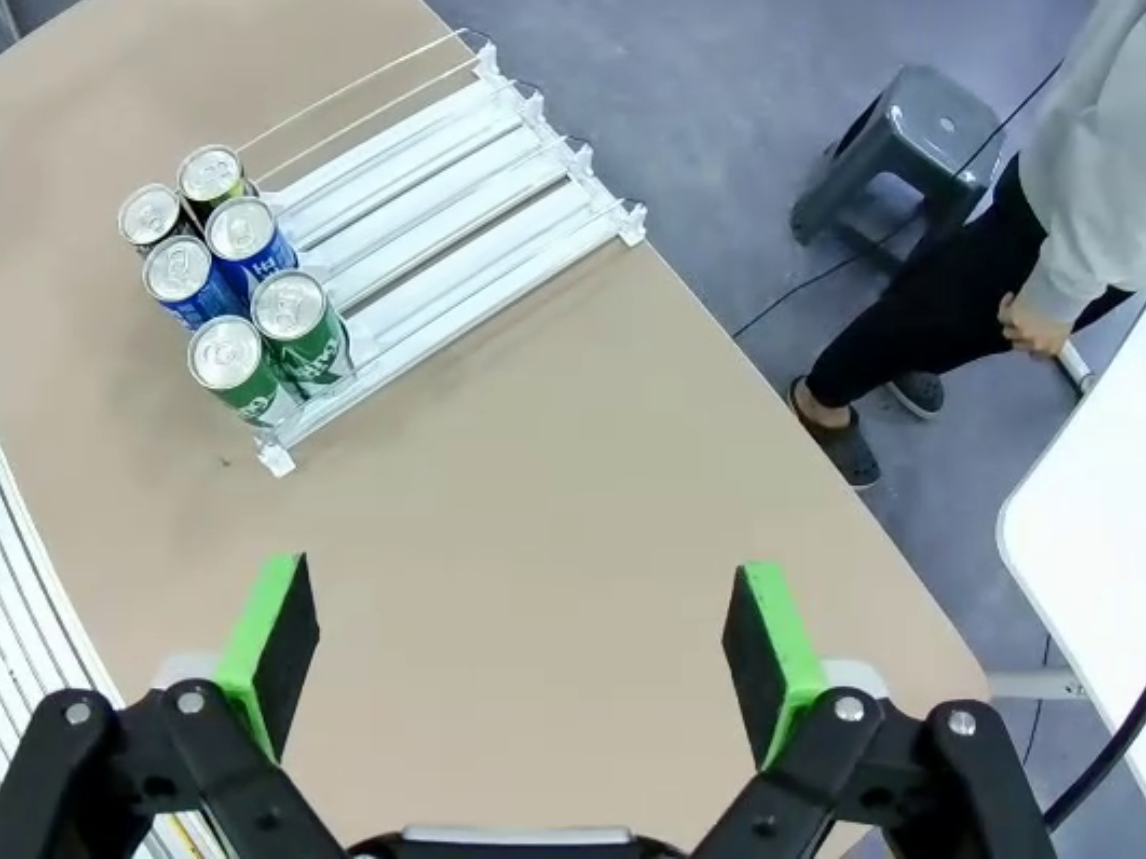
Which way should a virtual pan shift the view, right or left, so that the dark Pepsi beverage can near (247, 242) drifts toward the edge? right
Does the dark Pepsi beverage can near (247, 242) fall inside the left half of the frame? yes
